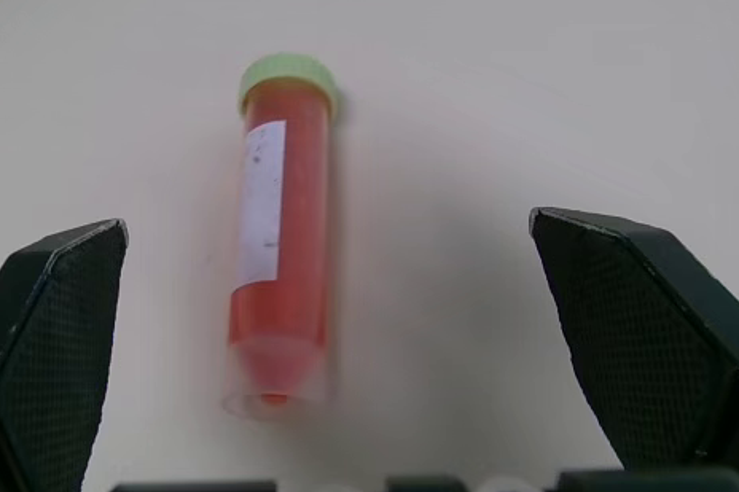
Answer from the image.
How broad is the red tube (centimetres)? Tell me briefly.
Looks like 2.4 cm.
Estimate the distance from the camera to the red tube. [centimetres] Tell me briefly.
17.0 cm from the camera.
